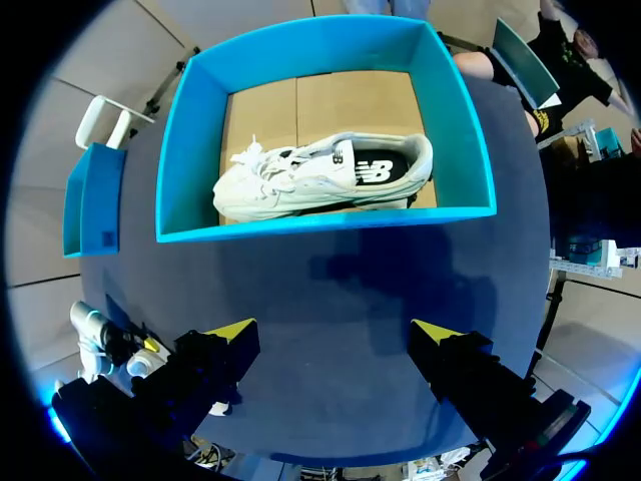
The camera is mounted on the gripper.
1. In this photo, does pixel 353,324 lie less than 18 cm from the point the shot was taken from?
No.
2. Next, the distance between pixel 203,127 and pixel 403,105. Roughly is fine.
33 cm.
3. Can you tell how far pixel 295,138 is from the camera? Roughly is fine.
30 cm.
